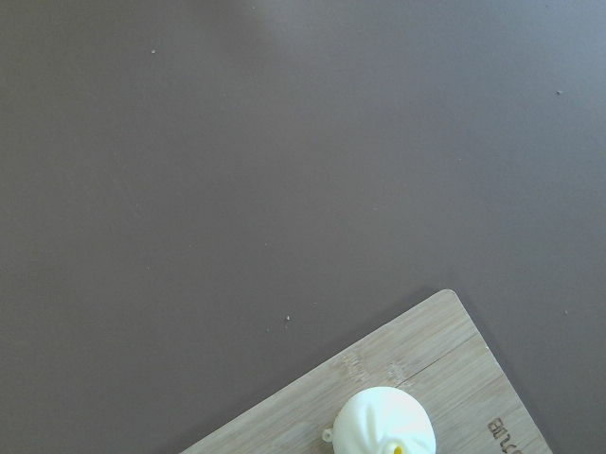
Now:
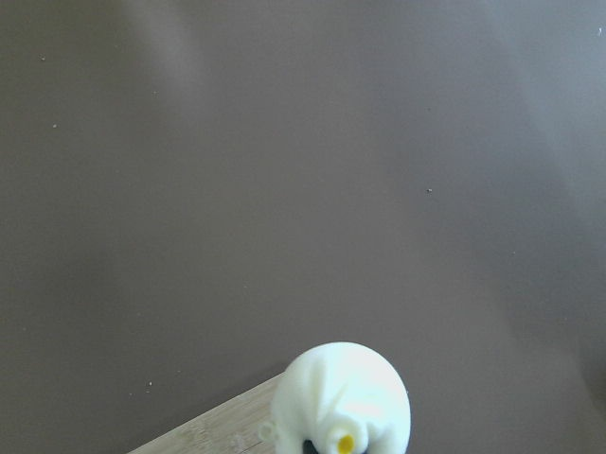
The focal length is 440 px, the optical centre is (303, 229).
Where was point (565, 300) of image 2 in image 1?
out of view
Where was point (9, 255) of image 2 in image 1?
[123, 191]
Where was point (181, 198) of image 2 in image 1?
[294, 118]
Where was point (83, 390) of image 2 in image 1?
[218, 328]
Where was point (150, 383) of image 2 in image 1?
[287, 317]
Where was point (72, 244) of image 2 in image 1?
[187, 174]
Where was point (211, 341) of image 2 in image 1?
[347, 269]
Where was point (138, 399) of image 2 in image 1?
[278, 335]
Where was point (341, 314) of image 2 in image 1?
[482, 231]
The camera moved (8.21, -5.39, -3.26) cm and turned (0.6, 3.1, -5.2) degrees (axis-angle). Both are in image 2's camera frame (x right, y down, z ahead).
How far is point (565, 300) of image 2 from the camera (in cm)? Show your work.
In image 1: out of view, so can't triangulate
Depth by eye: about 40.3 cm
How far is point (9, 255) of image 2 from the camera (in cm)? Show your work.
In image 1: (123, 191)
Lens distortion: small
Without the rotation = (123, 191) rotated by (-0.6, -3.1, 5.2) degrees = (99, 177)
Disparity in x = 99 - 9 = 90 px
Pixels from centre = 99 - 303 = -204 px
Depth = (focal length * move right - pixels from centre * move ahead) / disparity = (440 * 8.21 - (-204) * (-3.26)) / 90 = (3612.4 - 665.04) / 90 = 2947.36 / 90 = 32.7 cm
